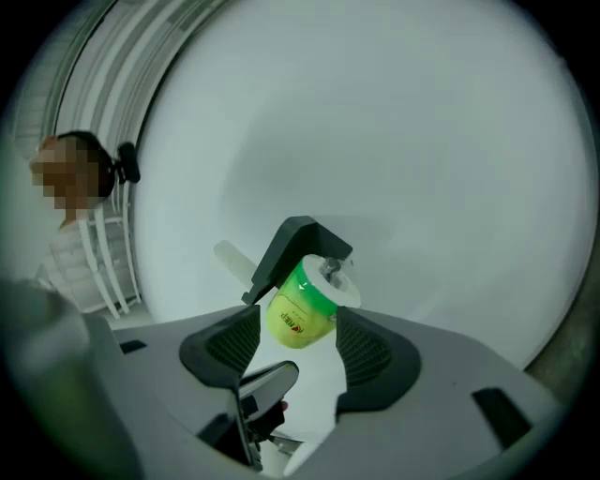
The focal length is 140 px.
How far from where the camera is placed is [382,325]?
5.3 centimetres

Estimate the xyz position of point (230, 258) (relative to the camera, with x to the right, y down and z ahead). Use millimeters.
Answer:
(-116, 41, 227)

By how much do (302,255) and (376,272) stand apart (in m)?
0.14

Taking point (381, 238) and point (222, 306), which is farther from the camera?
point (222, 306)

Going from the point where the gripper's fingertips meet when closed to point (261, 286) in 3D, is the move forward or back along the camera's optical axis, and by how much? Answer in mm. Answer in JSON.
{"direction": "forward", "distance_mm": 100}

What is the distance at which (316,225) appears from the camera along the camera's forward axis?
25.4cm

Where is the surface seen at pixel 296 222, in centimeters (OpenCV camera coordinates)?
(-0.1, -1.6, 18.1)

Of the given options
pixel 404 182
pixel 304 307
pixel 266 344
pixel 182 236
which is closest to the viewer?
pixel 304 307

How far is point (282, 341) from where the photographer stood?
15.9 centimetres

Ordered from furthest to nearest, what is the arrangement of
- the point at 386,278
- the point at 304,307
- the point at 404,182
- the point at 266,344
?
the point at 266,344
the point at 386,278
the point at 404,182
the point at 304,307

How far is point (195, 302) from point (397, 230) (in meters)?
0.72

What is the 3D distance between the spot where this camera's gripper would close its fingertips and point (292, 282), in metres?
0.05

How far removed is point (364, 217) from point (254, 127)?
0.964 feet

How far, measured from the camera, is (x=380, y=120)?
17.8 cm

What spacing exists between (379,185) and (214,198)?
1.235ft

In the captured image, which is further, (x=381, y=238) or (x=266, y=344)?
(x=266, y=344)

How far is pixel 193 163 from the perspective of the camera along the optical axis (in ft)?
1.15

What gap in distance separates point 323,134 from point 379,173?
11.7cm

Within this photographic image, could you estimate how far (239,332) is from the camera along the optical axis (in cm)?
6.6

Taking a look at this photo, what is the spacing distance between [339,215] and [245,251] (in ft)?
0.75

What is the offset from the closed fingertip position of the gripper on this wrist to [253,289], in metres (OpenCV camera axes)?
(-0.062, 0.034, 0.103)

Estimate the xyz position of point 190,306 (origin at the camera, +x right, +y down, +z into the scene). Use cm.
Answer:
(-49.5, 33.3, 52.0)

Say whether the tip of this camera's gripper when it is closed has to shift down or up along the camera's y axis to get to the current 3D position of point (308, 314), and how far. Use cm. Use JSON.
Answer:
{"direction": "down", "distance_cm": 3.6}

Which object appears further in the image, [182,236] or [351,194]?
[182,236]

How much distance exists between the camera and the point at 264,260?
19.3 cm

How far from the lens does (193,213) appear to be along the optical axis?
1.247 feet

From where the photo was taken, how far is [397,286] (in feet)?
0.71
